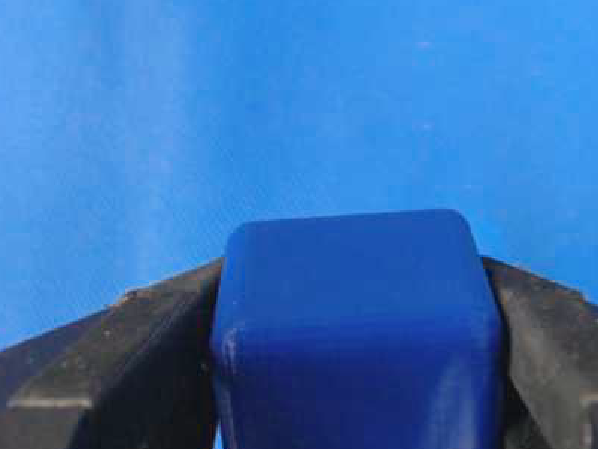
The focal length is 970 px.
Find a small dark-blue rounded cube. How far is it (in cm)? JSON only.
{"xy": [360, 384], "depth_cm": 11.7}
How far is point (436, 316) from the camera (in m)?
0.116
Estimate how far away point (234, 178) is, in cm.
24.9
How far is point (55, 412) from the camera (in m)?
0.089
